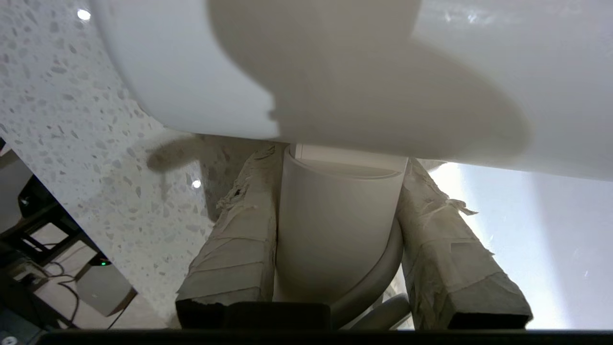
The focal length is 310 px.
range to the spot at pixel (121,208) (centimeters) = 16.9
the spot at pixel (59,99) z-depth (centimeters) = 15.3
sensor-to-spot at pixel (175,217) distance (centimeters) = 17.3
the spot at pixel (166,277) depth estimate (centimeters) = 18.2
